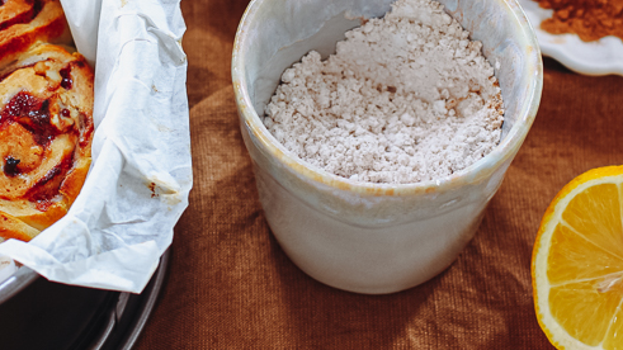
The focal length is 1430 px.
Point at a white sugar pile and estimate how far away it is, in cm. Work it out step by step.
Pixel: (392, 99)
Opposite edges: (265, 122), (494, 79)
Apparent span = √((494 − 265)² + (122 − 79)²) = 233 px
True span ≈ 6.6 cm
Distance = focal length × true span / apparent span = 1430 × 6.6 / 233 = 40.5 cm
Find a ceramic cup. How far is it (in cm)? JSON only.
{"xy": [377, 211], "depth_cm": 37.2}
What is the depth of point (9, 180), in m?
0.387
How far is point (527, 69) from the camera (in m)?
0.387
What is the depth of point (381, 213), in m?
0.373
